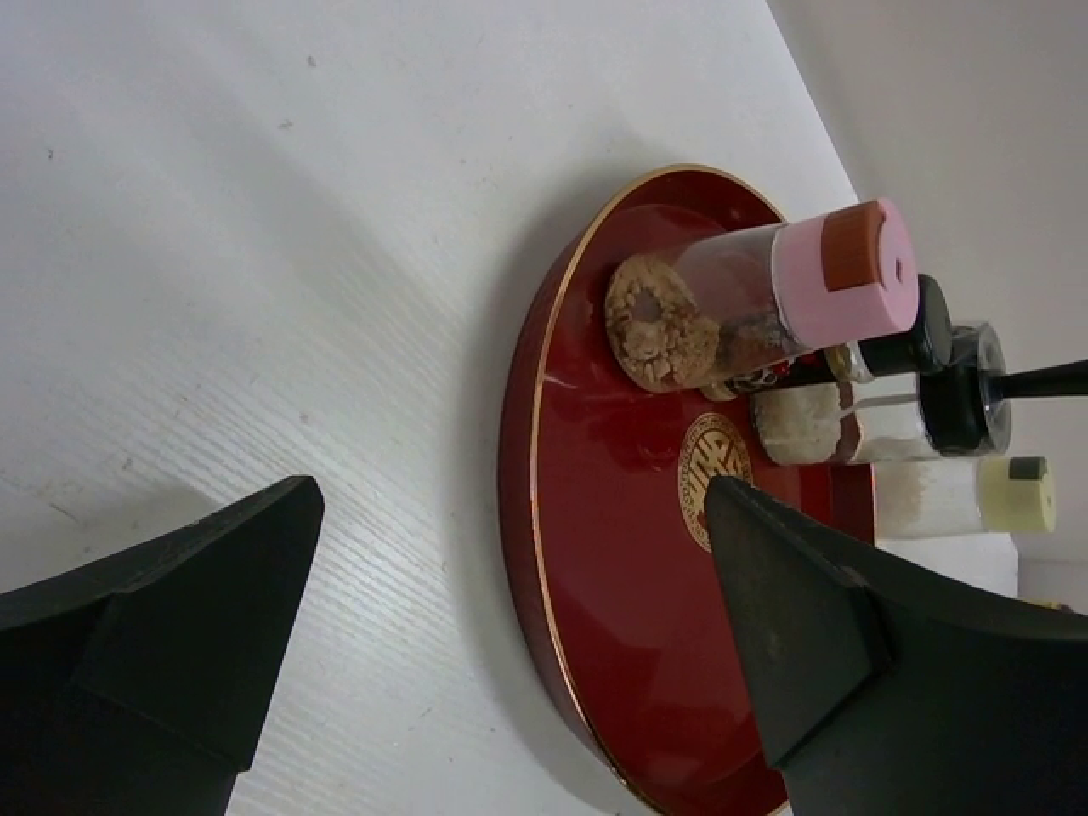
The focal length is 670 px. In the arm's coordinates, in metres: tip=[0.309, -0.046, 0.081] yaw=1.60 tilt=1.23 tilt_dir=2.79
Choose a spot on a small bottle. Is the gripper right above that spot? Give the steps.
Small bottle: at (711, 310)
Where the gripper would land: (349, 504)
Offset right in the image ≈ 0.117 m
Offset up in the image ≈ 0.075 m
Image right, in the arm's axes = (cos(yaw), sin(yaw)) = (cos(1.60), sin(1.60)) = (-0.029, 1.000)
Image up, in the arm's axes = (-sin(yaw), cos(yaw)) = (-1.000, -0.029)
Move = offset right × image right + offset up × image up = 0.117 × (-0.029, 1.000) + 0.075 × (-1.000, -0.029) = (-0.078, 0.115) m
Goal = tip + move = (0.309, -0.046) + (-0.078, 0.115) = (0.231, 0.069) m
Distance to move = √((-0.078)² + 0.115²) = 0.139 m
Lined up (within 0.02 m)? 0.139 ≥ 0.02, so no
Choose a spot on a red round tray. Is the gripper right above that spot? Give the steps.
Red round tray: at (606, 463)
Where the gripper would land: (349, 504)
Offset right in the image ≈ 0.113 m
Offset up in the image ≈ 0.020 m
Image right, in the arm's axes = (cos(yaw), sin(yaw)) = (cos(1.60), sin(1.60)) = (-0.029, 1.000)
Image up, in the arm's axes = (-sin(yaw), cos(yaw)) = (-1.000, -0.029)
Move = offset right × image right + offset up × image up = 0.113 × (-0.029, 1.000) + 0.020 × (-1.000, -0.029) = (-0.023, 0.112) m
Goal = tip + move = (0.309, -0.046) + (-0.023, 0.112) = (0.286, 0.066) m
Distance to move = √((-0.023)² + 0.112²) = 0.114 m
Lined up (within 0.02 m)? 0.114 ≥ 0.02, so no
